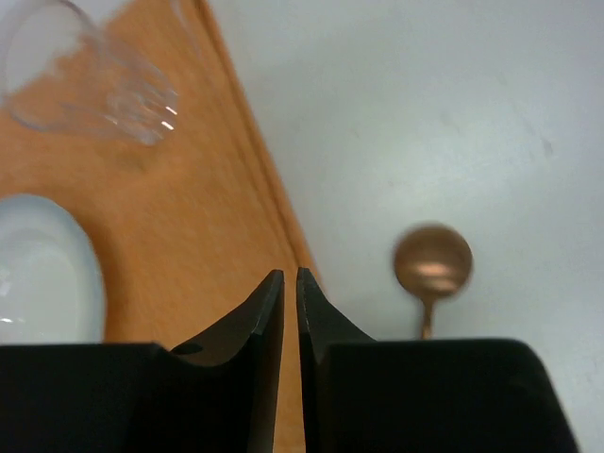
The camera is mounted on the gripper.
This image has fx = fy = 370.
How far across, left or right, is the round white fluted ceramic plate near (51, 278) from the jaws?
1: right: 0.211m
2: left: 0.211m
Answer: 2
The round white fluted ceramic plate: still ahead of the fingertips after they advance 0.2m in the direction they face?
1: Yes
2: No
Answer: 2
